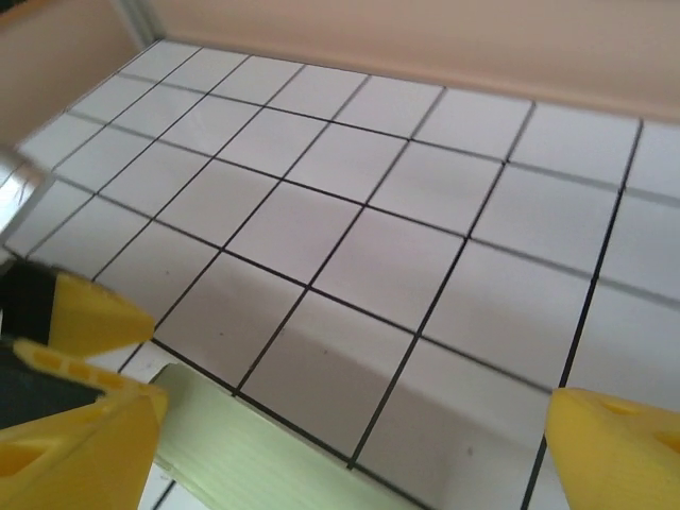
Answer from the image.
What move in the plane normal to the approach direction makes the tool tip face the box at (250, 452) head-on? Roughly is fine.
4 cm to the left; 9 cm down
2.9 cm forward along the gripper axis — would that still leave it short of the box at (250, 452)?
yes
